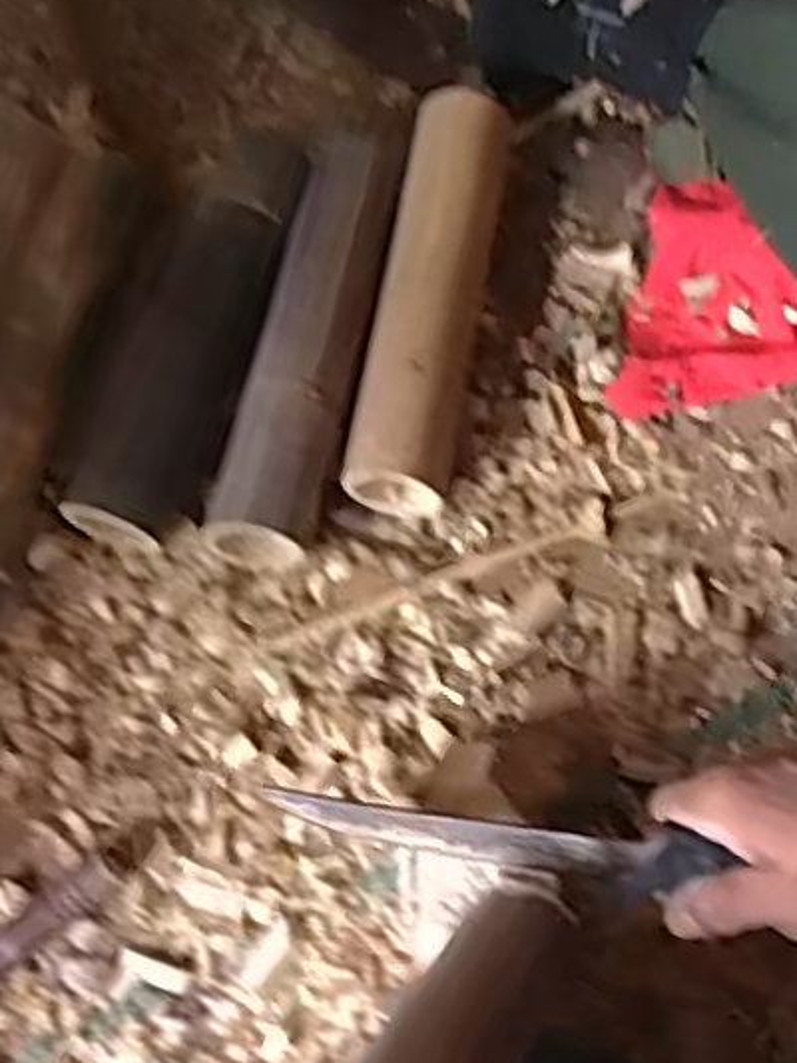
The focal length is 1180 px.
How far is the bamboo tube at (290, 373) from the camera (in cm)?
68.9
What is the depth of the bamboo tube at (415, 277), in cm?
69.3
